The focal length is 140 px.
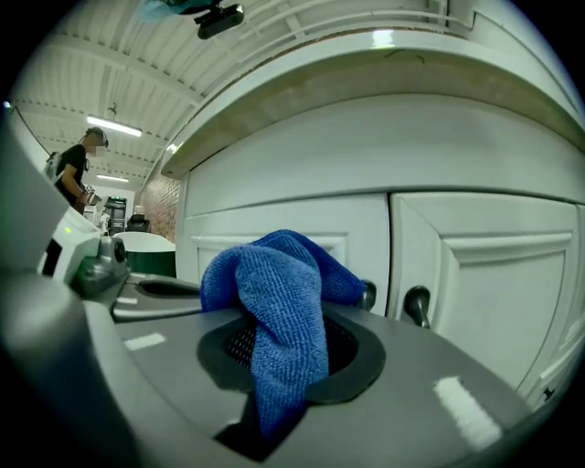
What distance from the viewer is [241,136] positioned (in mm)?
146

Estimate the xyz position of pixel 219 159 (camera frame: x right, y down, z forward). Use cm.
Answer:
(-10.7, -10.3, 17.2)

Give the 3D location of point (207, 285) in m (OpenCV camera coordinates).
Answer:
(-0.056, 0.036, 0.078)

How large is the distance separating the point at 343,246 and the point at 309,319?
0.188ft

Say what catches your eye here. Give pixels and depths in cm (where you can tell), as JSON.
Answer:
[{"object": "cabinet door", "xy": [474, 273]}, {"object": "person", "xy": [79, 174]}, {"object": "blue cloth", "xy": [273, 301], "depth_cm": 6.5}]

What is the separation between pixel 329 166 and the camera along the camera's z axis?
0.338 feet

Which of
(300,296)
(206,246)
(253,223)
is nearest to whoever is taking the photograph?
(300,296)

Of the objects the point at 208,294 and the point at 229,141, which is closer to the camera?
the point at 208,294

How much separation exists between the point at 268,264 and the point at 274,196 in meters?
0.07

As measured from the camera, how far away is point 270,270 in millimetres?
72

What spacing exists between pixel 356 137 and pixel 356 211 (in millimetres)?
61

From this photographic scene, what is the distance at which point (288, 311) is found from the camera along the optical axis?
63mm

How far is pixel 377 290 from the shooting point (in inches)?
3.37

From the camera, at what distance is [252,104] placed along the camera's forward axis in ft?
0.33

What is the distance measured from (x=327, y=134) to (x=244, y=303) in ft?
0.46

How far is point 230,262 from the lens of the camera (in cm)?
7.9

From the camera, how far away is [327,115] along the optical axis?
0.339 feet

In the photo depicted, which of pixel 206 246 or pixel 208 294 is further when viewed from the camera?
pixel 206 246
